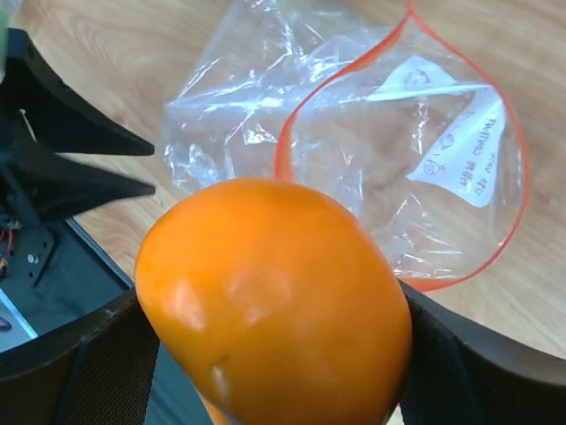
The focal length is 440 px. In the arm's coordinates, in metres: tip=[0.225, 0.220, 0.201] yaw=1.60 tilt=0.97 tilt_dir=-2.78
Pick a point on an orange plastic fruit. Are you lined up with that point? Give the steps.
Orange plastic fruit: at (276, 329)
Spot straight below the gripper: (388, 260)
Gap right in the picture ≈ 0.027 m (measured in the arm's xy plane; from this camera angle, the point appears left of the landing spot)
Gap up in the picture ≈ -0.003 m
Picture right, in the arm's axes = (cos(yaw), sin(yaw)) = (cos(1.60), sin(1.60)) = (-0.029, 1.000)
Picture up, in the arm's axes = (-sin(yaw), cos(yaw)) = (-1.000, -0.029)
Move = gap right × picture right + gap up × picture up = 0.027 × (-0.029, 1.000) + (-0.003) × (-1.000, -0.029) = (0.002, 0.027) m
Target = tip + move = (0.225, 0.220) + (0.002, 0.027) = (0.227, 0.247) m
Length of the move = √(0.002² + 0.027²) = 0.027 m
Lined up (within 0.02 m)? 0.027 ≥ 0.02, so no
